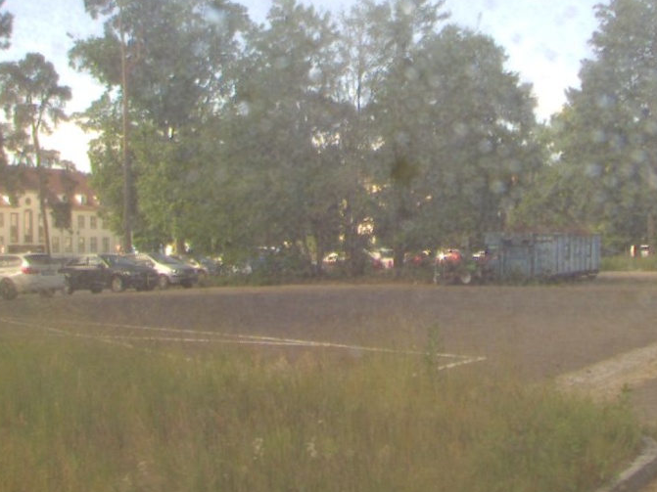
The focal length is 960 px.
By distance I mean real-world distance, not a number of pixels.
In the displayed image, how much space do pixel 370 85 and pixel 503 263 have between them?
24.6 ft

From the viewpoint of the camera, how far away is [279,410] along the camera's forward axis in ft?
19.3

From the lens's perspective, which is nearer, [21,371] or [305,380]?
[305,380]

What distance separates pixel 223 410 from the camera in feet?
20.8

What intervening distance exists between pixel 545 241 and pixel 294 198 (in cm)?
871

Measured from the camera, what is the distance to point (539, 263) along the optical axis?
32.9 meters

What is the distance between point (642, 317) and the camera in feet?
65.2

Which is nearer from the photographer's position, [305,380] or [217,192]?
[305,380]

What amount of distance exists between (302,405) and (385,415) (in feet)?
1.89

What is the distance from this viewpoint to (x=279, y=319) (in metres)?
17.7

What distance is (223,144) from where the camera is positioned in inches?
1444

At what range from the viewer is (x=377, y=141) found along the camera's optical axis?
111ft

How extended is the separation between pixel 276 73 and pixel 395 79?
4.35 m

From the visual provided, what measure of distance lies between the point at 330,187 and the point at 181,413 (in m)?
30.3

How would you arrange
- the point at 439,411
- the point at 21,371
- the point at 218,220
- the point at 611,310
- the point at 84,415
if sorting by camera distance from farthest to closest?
the point at 218,220, the point at 611,310, the point at 21,371, the point at 439,411, the point at 84,415

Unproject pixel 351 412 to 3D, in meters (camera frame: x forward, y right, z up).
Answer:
(6.09, 0.15, -1.02)

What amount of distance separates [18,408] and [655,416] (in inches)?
221

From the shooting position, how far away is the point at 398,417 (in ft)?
22.1

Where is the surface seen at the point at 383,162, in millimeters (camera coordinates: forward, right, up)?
(35258, 2022, 2946)

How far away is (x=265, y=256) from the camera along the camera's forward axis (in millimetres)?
35402

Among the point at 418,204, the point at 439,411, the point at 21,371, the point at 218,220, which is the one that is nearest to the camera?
the point at 439,411

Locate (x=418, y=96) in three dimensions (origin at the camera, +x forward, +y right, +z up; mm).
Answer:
(31629, 2946, 4719)

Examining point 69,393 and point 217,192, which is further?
point 217,192
